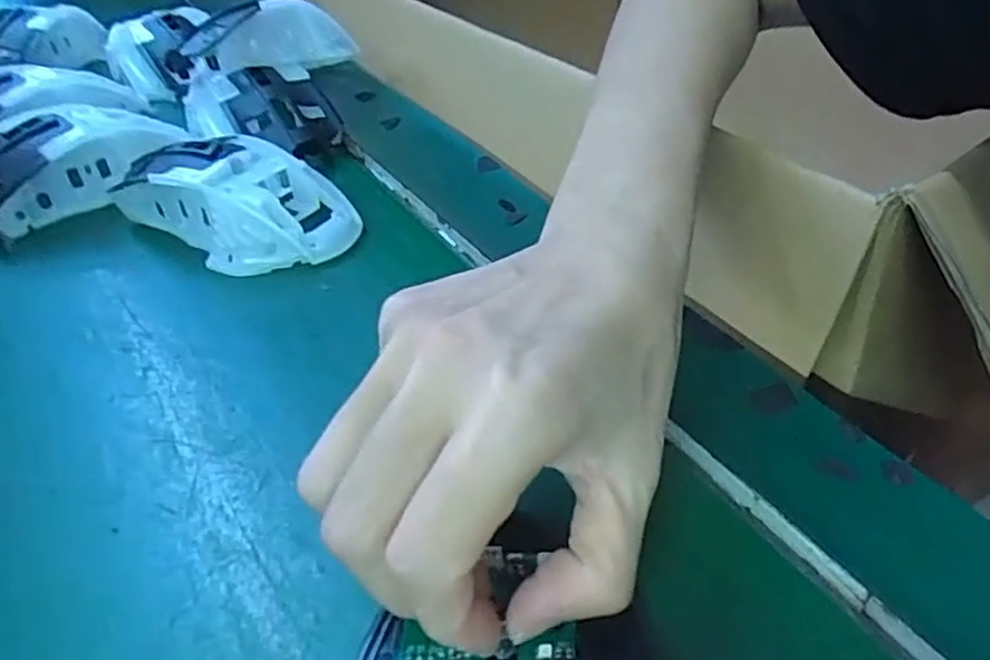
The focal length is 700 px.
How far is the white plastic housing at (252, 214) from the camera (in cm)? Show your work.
Opposite edges: (154, 152), (330, 260)
Actual span ≈ 9.4 cm
Span in pixels = √((330 − 154)² + (260 − 152)²) = 206 px
Distance = focal length × actual span / span in pixels = 700 × 9.4 / 206 = 31.9 cm
